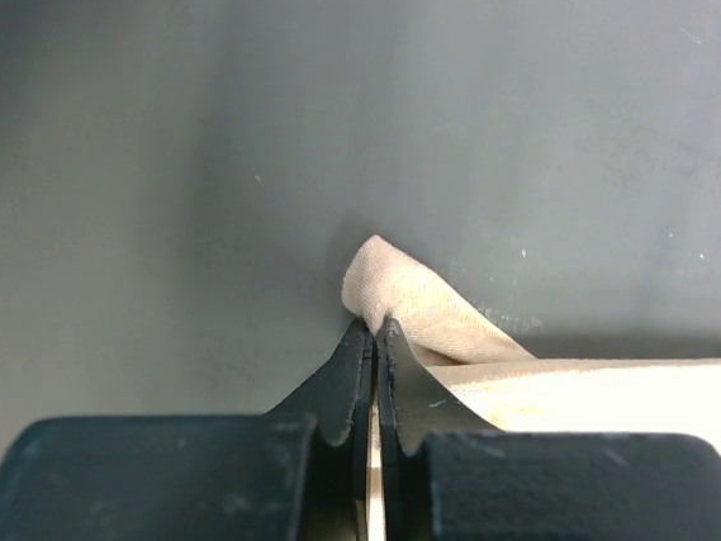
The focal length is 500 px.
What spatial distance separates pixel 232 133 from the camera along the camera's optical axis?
5.36 inches

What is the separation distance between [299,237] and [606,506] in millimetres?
121

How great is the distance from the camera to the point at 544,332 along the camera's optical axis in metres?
0.16

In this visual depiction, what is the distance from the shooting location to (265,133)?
0.450ft

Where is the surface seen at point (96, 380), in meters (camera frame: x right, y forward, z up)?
(-0.076, 0.143, -0.032)

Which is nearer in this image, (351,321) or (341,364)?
(341,364)

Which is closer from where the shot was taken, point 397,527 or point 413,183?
point 397,527

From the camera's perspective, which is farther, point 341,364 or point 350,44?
point 350,44

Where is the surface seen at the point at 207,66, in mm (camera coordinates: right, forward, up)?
(-41, 132, 54)

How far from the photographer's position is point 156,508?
0.03m

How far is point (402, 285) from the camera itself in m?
0.14

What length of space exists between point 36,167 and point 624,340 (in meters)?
0.18

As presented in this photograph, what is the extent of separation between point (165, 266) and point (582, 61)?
136 mm

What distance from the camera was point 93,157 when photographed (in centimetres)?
13.3

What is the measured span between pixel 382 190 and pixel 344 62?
0.04 metres

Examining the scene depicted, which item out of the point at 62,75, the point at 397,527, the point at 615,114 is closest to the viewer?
the point at 397,527

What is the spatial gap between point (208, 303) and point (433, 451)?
12.1 centimetres

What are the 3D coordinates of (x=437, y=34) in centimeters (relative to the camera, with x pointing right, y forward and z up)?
(2.2, 13.9, 6.7)

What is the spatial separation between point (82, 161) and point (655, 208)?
17.2 centimetres

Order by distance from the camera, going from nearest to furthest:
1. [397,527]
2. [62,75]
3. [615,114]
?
[397,527] < [62,75] < [615,114]

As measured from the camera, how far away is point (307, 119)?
0.14 m

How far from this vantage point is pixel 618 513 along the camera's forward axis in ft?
0.10

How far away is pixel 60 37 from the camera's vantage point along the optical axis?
0.13 m
